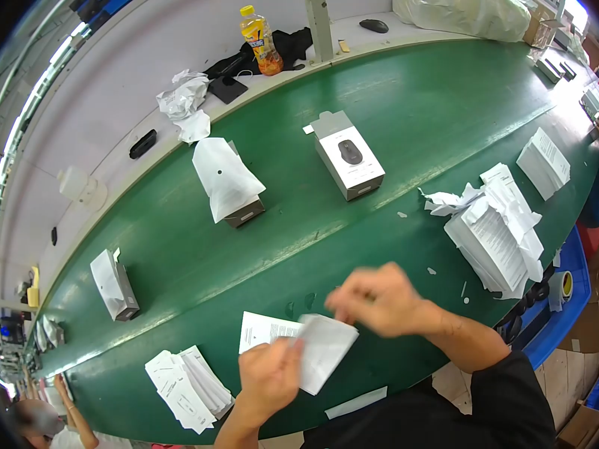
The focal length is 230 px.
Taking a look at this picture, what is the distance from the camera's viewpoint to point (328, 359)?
230 millimetres

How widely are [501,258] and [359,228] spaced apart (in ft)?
0.80

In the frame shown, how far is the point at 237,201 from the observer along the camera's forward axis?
356 mm

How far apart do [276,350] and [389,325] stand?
0.12 meters

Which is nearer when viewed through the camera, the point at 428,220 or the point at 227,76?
the point at 428,220

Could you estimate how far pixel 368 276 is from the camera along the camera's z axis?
225 mm

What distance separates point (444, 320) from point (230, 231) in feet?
1.25

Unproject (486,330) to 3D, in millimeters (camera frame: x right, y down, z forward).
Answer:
(257, 145, 213)

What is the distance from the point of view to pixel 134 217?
49.8 centimetres

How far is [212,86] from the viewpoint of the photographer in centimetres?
57.4

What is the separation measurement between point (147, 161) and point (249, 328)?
53.7 cm

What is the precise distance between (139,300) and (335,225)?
0.48 metres

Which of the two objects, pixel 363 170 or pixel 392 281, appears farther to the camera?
pixel 363 170

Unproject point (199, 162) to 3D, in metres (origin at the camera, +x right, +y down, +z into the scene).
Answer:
(-0.180, -0.112, 0.377)

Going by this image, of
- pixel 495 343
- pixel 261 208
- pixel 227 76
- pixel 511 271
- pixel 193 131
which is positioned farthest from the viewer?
pixel 227 76

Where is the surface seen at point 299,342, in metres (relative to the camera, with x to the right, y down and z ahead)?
(-0.002, 0.126, 0.225)

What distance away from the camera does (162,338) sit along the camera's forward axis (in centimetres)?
38.2

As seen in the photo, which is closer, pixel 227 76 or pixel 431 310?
pixel 431 310

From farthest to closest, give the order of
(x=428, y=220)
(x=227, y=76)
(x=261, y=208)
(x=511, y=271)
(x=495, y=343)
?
1. (x=227, y=76)
2. (x=261, y=208)
3. (x=428, y=220)
4. (x=511, y=271)
5. (x=495, y=343)

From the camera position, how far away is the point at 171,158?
0.52 metres

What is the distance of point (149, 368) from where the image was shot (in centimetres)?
31.5

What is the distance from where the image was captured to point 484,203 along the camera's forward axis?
25.0 cm

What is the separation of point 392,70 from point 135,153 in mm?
768
